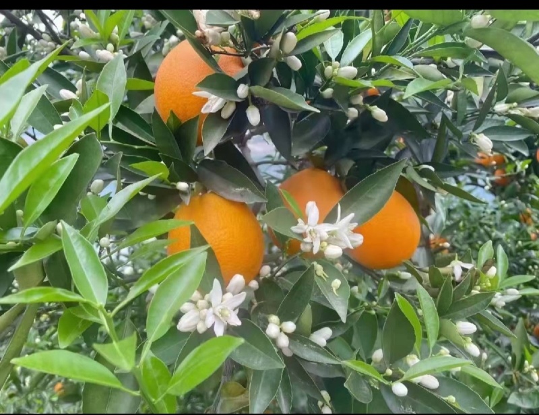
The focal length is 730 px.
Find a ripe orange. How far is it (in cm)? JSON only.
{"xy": [185, 82], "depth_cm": 63.0}
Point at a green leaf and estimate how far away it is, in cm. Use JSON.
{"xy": [69, 366], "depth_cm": 41.6}
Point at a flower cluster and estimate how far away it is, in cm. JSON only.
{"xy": [213, 308], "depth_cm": 55.5}
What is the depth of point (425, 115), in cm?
78.2
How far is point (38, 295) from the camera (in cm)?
44.6
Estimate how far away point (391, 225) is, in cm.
70.3
